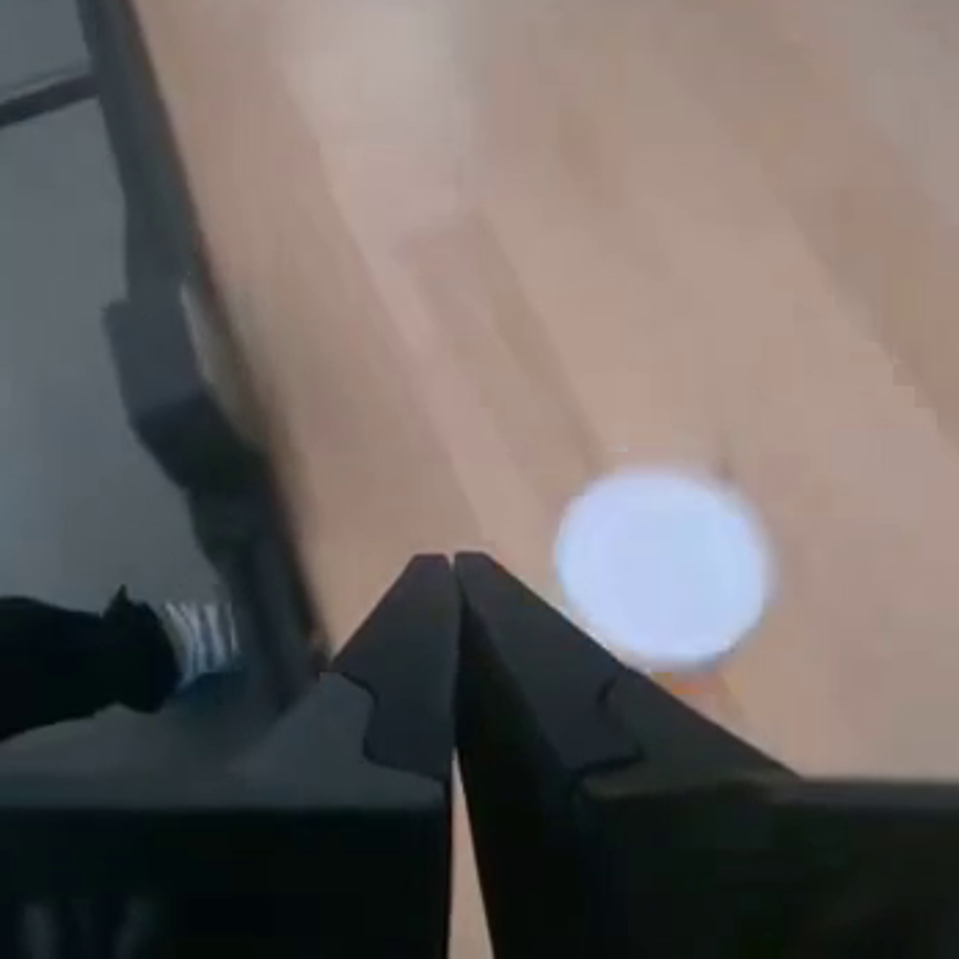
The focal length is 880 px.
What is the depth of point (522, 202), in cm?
31.7
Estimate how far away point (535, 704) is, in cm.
6.8
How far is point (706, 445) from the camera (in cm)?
26.5
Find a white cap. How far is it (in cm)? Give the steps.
Position in the image: (660, 547)
Edge pixels: (558, 570), (770, 570)
Apparent span = 770 - 558 = 212 px
Actual span: about 4.3 cm
Depth = focal length * actual span / apparent span = 880 * 4.3 / 212 = 17.8 cm
